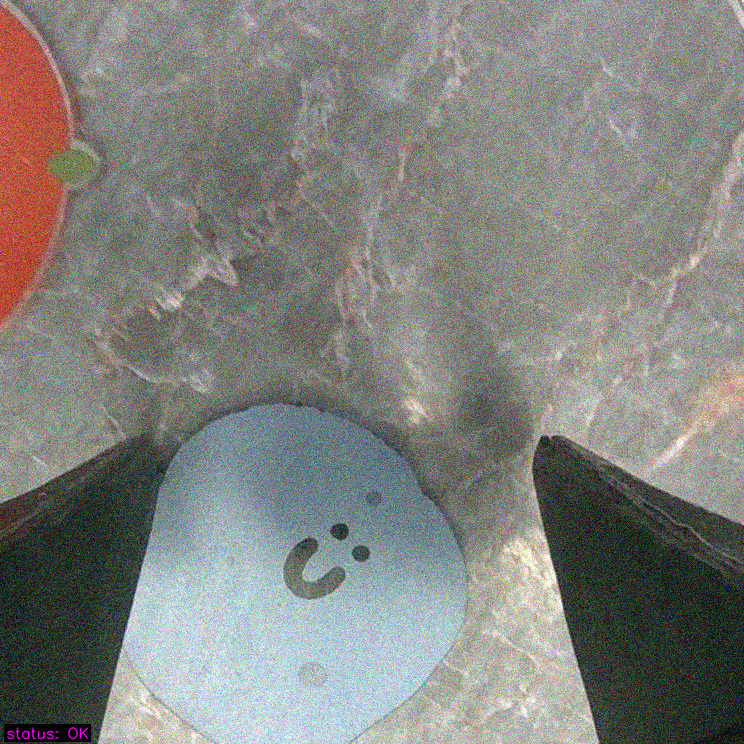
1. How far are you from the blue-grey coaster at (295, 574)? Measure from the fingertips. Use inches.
1.4 inches
